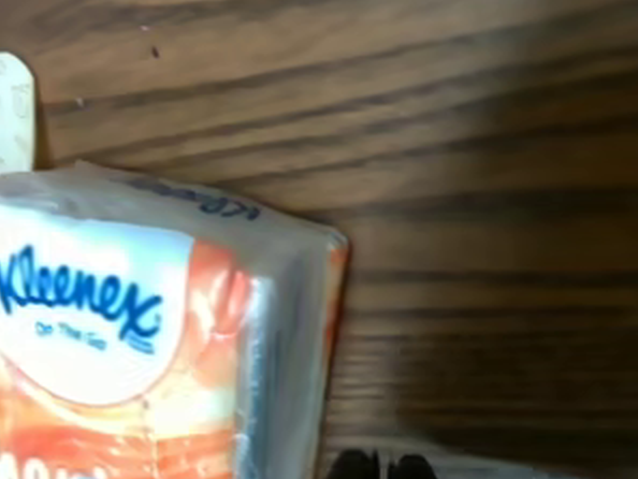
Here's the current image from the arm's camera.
distance from camera to the orange Kleenex tissue pack at (138, 396)? Use cm. Leave out the unit.

9.2

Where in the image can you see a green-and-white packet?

no green-and-white packet visible

